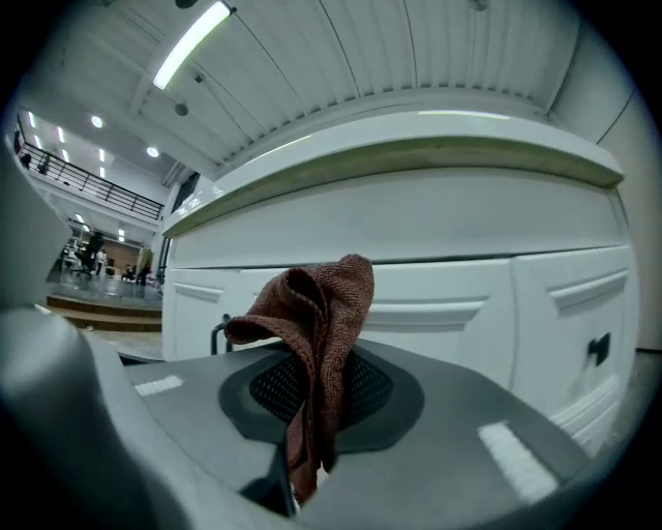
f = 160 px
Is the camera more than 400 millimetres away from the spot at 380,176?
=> Nope
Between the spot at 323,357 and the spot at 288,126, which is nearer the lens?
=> The spot at 323,357
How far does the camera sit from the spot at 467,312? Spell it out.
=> Ninety-five millimetres
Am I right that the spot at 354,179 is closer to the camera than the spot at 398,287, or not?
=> Nope
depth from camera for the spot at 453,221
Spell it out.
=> One hundred twelve millimetres
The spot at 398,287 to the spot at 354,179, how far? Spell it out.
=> One hundred seventeen millimetres
